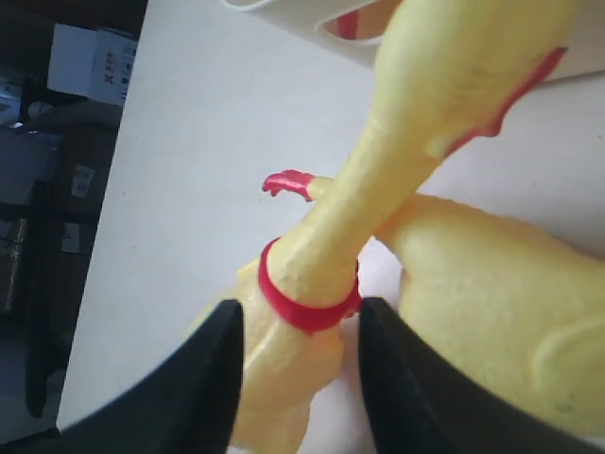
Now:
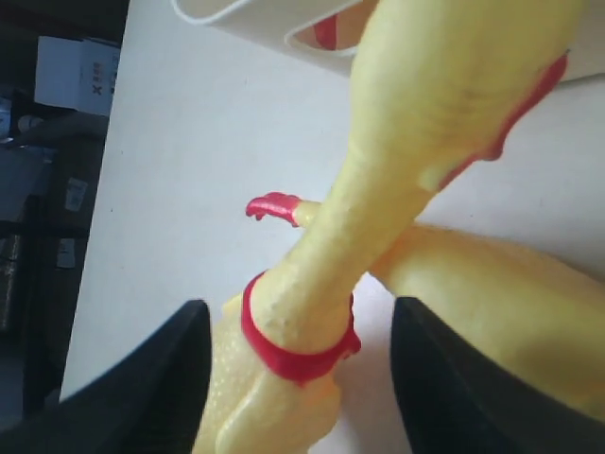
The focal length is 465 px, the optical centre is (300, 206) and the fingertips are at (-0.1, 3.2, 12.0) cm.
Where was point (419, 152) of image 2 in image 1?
[429, 123]
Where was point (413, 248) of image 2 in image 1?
[416, 213]
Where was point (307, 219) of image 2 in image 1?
[321, 193]
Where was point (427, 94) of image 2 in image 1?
[441, 71]
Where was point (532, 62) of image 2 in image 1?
[531, 50]
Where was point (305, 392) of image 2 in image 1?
[313, 341]
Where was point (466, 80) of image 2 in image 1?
[474, 61]
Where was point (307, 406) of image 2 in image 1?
[314, 353]
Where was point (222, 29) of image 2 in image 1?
[258, 17]
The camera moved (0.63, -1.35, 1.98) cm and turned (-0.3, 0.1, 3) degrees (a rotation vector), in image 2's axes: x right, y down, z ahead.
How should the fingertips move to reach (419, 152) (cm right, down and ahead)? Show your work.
Same point in image 1: (429, 123)
Lens distortion: small
With the camera's turn undone = (429, 123) rotated by (0.3, -0.1, -3) degrees = (424, 114)
Shift in y = 114 - 152 = -38 px
Pixels from centre = 114 - 206 = -92 px
Depth = (focal length · move down - pixels from centre · move ahead) / shift = (465 · (-1.35) - (-92) · 1.98) / (-38) = (-627.75 - (-182.16)) / (-38) = -445.59 / (-38) = 11.7 cm
Right of the camera = (x - centre x) · depth / focal length = (419 - 300) · 11.7 / 465 = 3.0 cm
Down from the camera = (y - centre y) · depth / focal length = (152 - 206) · 11.7 / 465 = -1.4 cm
Offset = (right, down, depth) - fingertips = (3.0, -1.4, 11.7) - (-0.1, 3.2, 12.0) = (3.1, -4.6, -0.3) cm
If I closed now, would that point be between the fingertips? no
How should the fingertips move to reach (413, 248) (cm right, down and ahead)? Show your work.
Same point in image 1: (416, 213)
Lens distortion: small
With the camera's turn undone = (416, 213) rotated by (0.3, -0.1, -3) degrees = (415, 205)
Shift in y = 205 - 248 = -43 px
Pixels from centre = 205 - 206 = -1 px
Depth = (focal length · move down - pixels from centre · move ahead) / shift = (465 · (-1.35) - (-1) · 1.98) / (-43) = (-627.75 - (-1.98)) / (-43) = -625.77 / (-43) = 14.6 cm
Right of the camera = (x - centre x) · depth / focal length = (413 - 300) · 14.6 / 465 = 3.5 cm
Down from the camera = (y - centre y) · depth / focal length = (248 - 206) · 14.6 / 465 = 1.3 cm
Offset = (right, down, depth) - fingertips = (3.5, 1.3, 14.6) - (-0.1, 3.2, 12.0) = (3.6, -1.9, 2.6) cm
If I closed now, would that point be between the fingertips? no
